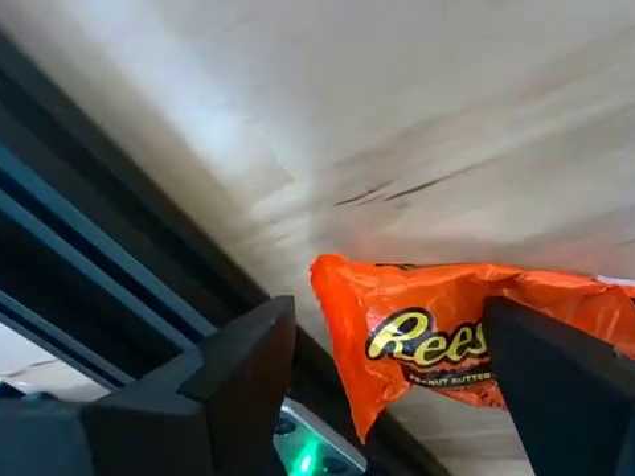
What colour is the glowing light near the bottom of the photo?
Green

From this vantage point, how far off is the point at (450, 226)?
3.9 in

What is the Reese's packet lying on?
The Reese's packet is lying on a pale wooden surface.

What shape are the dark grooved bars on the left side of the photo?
Long and straight

